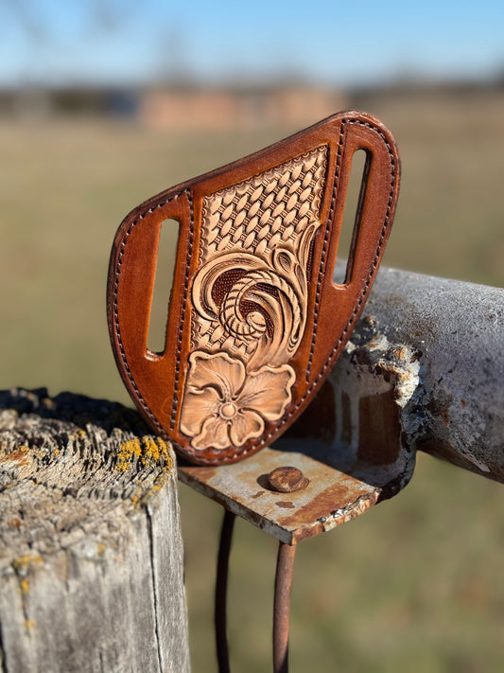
Can you measure the tooled leather sheath at (250, 288) to the spot at pixel (472, 299)?
(a) 0.305 meters
(b) 0.066 meters
(c) 0.142 meters
b
the depth at the metal fence rail at (431, 368)?
(a) 0.292 meters
(b) 0.154 meters
a
what is distance of the tooled leather sheath at (250, 288) to the camera
(a) 0.914 meters
(b) 0.520 meters
(c) 0.296 meters
c
